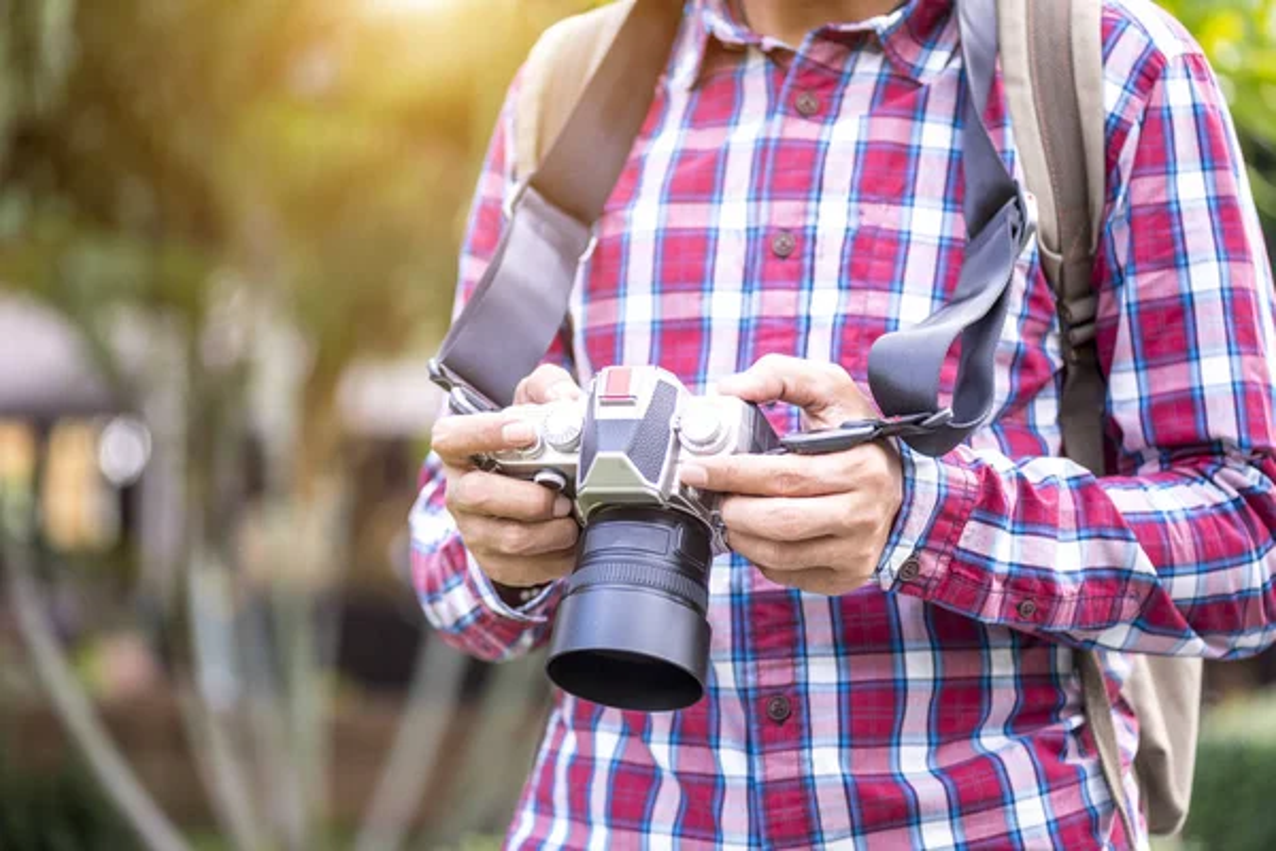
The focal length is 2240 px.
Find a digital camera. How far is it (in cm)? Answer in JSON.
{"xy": [634, 528], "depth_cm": 101.6}
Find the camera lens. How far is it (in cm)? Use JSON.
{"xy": [636, 611], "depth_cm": 98.9}
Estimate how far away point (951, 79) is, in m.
1.157
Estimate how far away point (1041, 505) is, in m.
1.051
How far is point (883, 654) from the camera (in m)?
1.099
